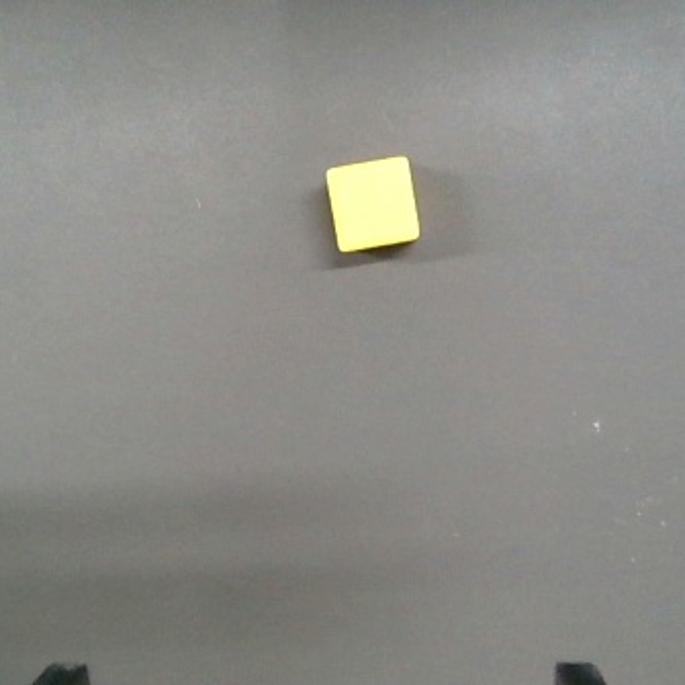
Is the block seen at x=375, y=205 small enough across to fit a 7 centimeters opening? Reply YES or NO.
YES

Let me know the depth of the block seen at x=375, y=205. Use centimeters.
approx. 46.9 centimeters

